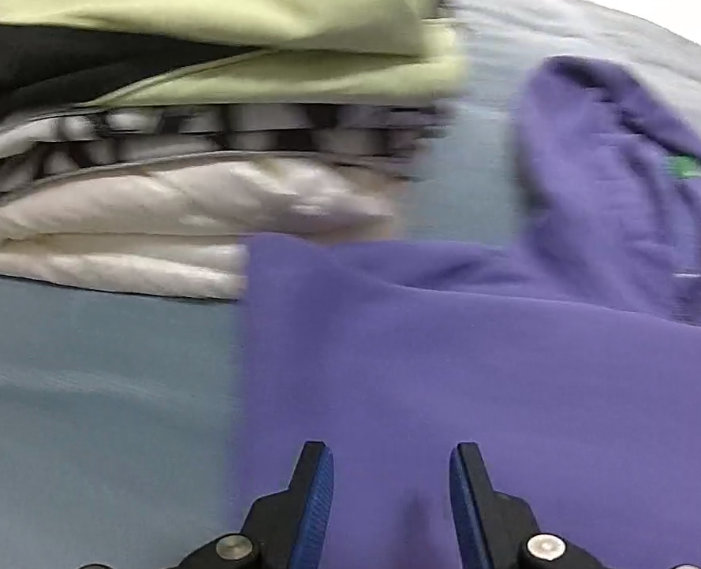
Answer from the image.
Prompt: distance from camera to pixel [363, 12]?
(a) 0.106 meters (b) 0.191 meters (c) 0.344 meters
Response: b

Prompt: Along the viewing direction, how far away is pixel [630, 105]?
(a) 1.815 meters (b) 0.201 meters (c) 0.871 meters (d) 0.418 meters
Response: d

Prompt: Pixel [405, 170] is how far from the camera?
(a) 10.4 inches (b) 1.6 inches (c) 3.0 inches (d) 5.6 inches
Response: a

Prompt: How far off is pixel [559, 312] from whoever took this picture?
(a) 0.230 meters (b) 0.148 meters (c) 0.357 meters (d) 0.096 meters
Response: a

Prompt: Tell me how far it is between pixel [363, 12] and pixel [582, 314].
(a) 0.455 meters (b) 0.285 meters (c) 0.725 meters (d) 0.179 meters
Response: d

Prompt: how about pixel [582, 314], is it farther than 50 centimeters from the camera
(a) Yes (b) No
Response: b

